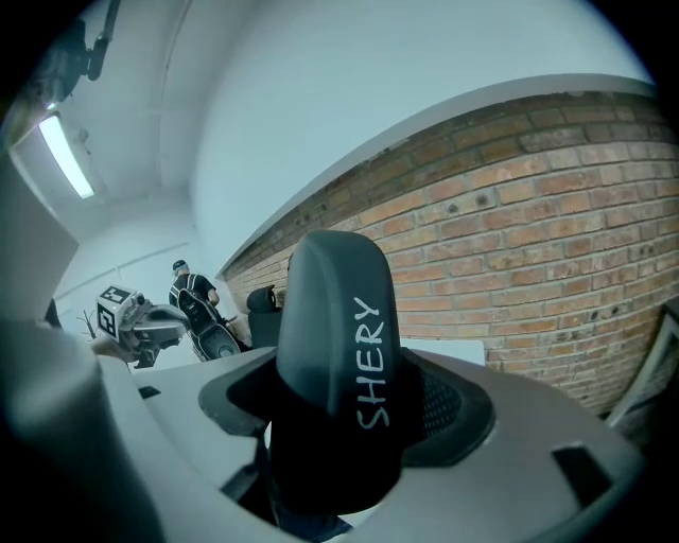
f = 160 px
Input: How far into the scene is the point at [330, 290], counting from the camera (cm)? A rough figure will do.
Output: 9 cm
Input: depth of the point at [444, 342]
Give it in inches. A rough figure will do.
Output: 20 in
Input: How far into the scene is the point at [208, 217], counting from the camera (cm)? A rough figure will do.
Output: 140 cm
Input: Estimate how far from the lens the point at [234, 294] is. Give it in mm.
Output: 2150 mm
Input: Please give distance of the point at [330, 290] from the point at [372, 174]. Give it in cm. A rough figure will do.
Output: 53 cm
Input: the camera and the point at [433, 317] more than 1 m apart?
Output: no
